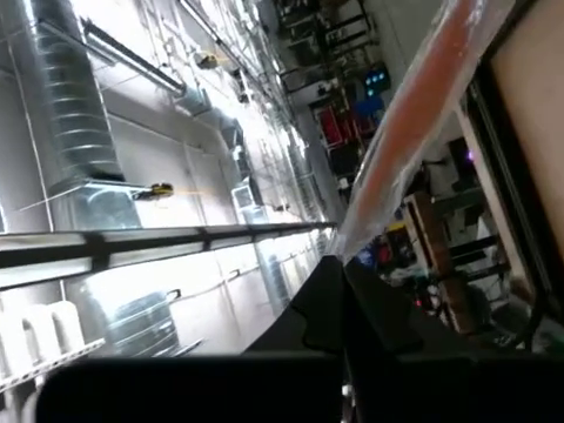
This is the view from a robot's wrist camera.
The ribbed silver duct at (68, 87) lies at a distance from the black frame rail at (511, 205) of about 2.98 m.
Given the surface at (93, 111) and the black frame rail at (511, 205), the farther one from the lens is the surface at (93, 111).
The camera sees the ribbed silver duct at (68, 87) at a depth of 2.71 m.
